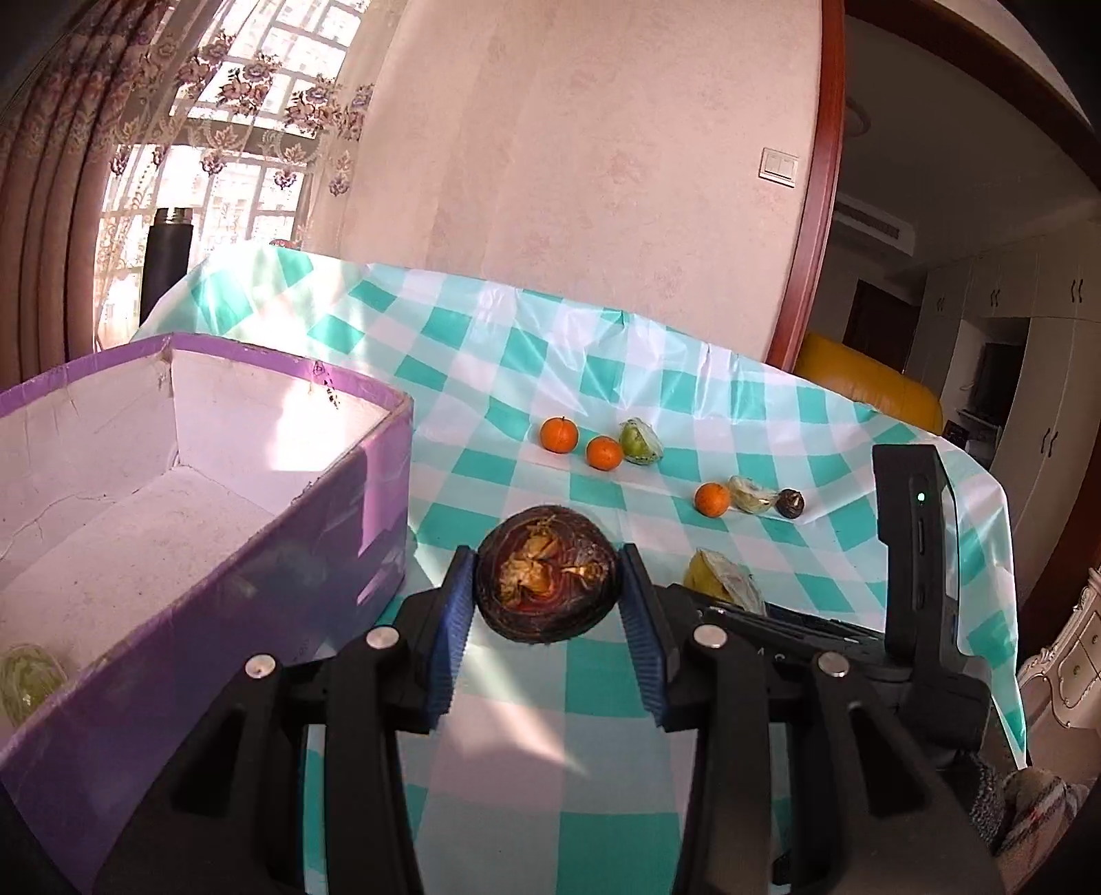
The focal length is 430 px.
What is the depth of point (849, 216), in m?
2.99
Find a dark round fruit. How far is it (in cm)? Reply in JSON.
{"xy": [544, 582], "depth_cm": 10.5}
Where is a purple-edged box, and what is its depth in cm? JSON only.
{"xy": [204, 501], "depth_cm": 24.4}
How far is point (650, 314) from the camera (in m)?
0.96
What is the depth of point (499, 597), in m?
0.10
